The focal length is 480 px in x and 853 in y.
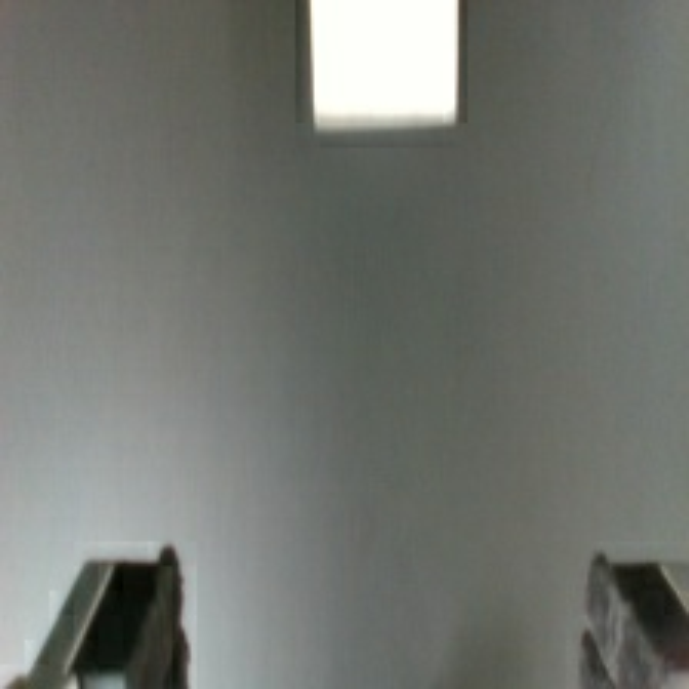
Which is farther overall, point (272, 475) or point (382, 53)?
point (272, 475)

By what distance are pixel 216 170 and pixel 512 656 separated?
0.13 m

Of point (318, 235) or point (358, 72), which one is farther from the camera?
point (318, 235)

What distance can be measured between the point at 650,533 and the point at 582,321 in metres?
0.05

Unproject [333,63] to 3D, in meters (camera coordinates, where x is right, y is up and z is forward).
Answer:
(-0.003, 0.033, 0.104)

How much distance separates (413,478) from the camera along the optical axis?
0.494 feet

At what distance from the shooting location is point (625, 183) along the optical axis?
138 mm

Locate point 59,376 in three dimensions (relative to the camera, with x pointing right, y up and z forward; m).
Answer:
(-0.085, -0.006, 0.144)

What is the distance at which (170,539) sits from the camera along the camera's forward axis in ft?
0.50

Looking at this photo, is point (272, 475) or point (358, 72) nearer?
point (358, 72)

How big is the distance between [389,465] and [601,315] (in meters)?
0.07

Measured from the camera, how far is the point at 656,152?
137 mm

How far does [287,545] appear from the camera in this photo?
0.502 ft

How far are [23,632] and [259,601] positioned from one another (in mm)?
76

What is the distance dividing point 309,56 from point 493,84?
0.167 ft

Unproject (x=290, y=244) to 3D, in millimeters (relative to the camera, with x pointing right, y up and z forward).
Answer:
(-17, 15, 140)

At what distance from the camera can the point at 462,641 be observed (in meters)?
0.16

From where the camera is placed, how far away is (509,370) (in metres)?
0.15

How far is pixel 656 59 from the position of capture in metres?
0.13

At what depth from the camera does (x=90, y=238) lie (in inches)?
5.46
